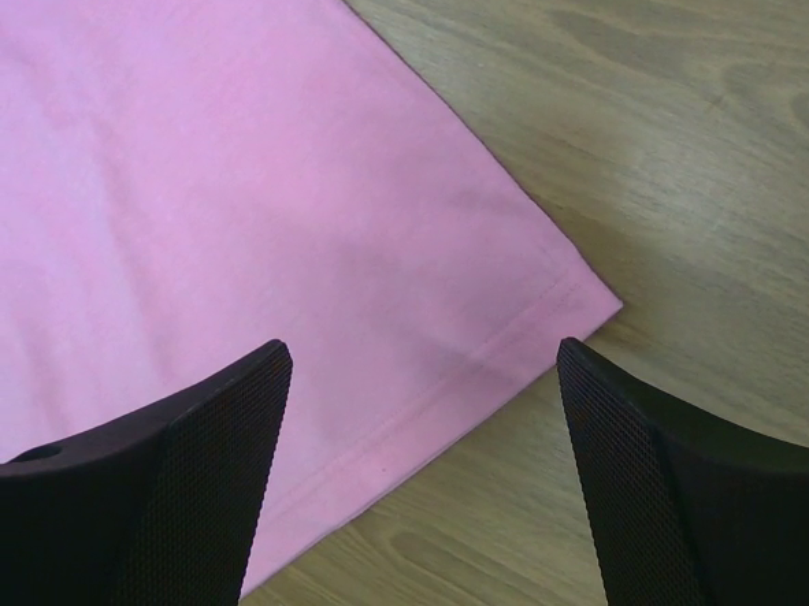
how far do the fingers have to go forward to get to the pink cloth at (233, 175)
[centimetres]
=> around 9.1cm
Identify whether the pink cloth is left or right of the gripper in the image.
=> left
